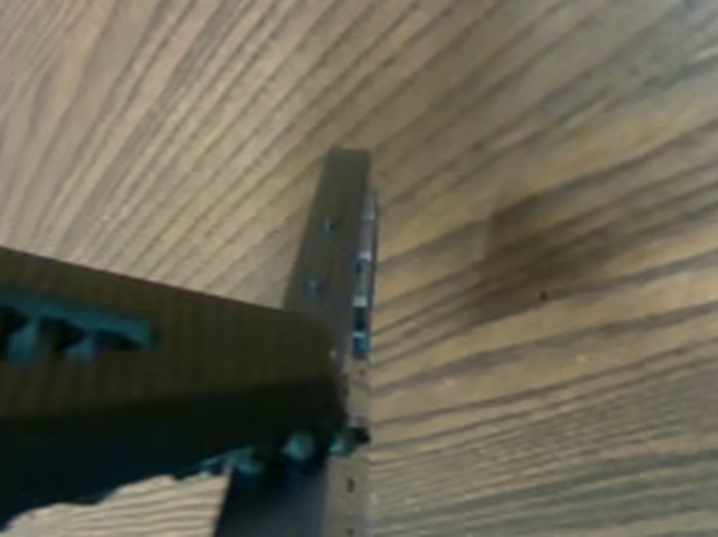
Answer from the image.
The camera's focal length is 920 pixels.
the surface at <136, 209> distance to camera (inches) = 13.2
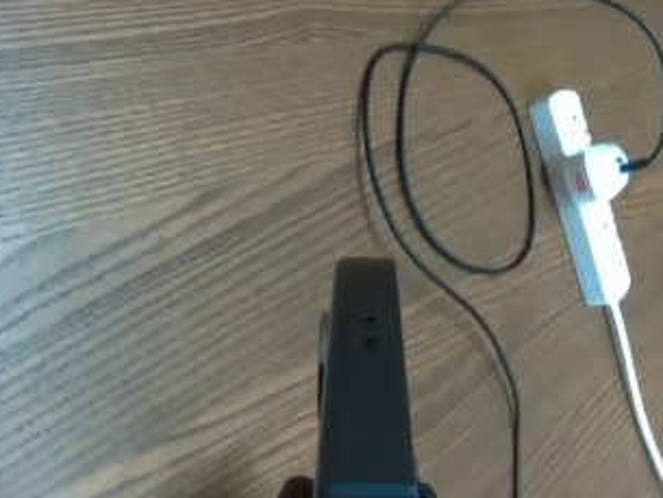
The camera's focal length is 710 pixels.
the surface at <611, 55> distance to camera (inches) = 30.9
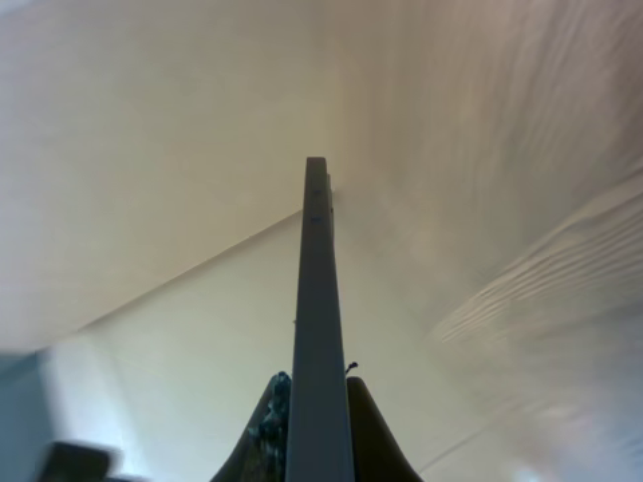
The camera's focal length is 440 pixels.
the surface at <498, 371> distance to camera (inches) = 28.9
